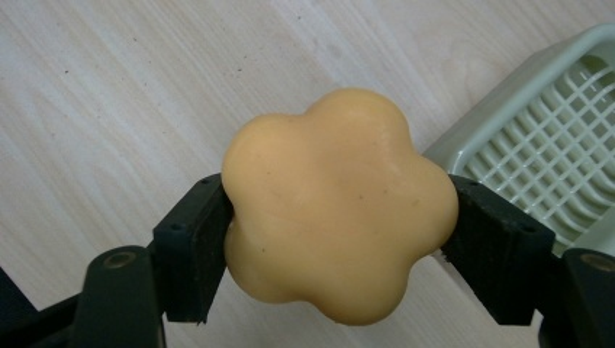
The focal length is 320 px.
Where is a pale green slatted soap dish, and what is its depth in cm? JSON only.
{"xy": [530, 144], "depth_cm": 15.9}
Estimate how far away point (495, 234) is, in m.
0.072
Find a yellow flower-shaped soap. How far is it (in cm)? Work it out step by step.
Location: (344, 200)
Edges: (335, 92), (344, 322)
Size in the image = sqrt((344 - 335)**2 + (322 - 92)**2) = 230 px
Actual size ~ 5.6 cm
Depth = focal length * actual size / size in the image = 320 * 5.6 / 230 = 7.8 cm
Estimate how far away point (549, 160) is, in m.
0.160
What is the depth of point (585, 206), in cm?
16.0
